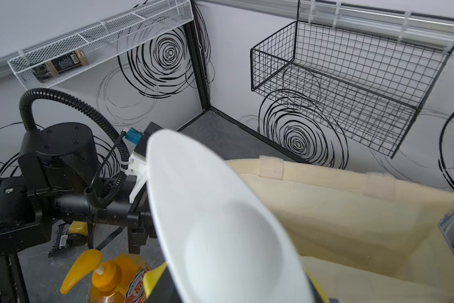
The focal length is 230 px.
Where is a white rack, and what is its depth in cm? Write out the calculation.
Pixel: (120, 33)
Endpoints: (16, 76), (191, 10)
Size in the image = sqrt((191 - 16)^2 + (76 - 10)^2) = 187 px
Real size ≈ 44.3 cm
Distance from the camera = focal length * real size / size in the image = 230 * 44.3 / 187 = 54.5 cm
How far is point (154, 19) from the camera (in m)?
0.646
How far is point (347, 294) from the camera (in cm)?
27.6
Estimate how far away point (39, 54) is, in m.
0.509
